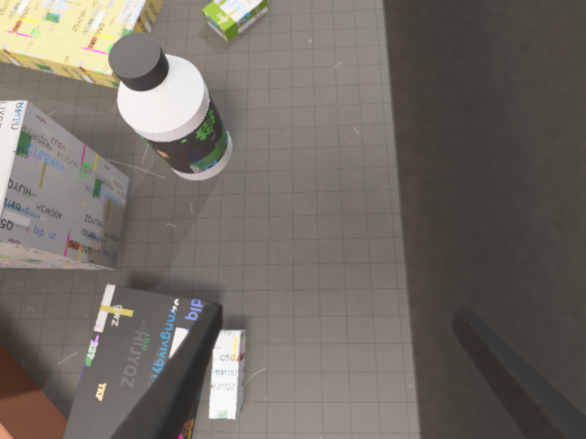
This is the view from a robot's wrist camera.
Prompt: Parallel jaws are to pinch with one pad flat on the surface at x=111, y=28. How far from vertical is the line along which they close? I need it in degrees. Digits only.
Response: 0

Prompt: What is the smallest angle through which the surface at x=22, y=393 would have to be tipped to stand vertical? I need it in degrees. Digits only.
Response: 0

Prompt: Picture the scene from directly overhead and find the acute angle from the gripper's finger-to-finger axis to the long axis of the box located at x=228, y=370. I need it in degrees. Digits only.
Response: 90

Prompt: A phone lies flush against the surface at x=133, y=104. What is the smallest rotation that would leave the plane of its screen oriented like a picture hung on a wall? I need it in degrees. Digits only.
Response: 33

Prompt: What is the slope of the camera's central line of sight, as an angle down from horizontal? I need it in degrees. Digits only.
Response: 75

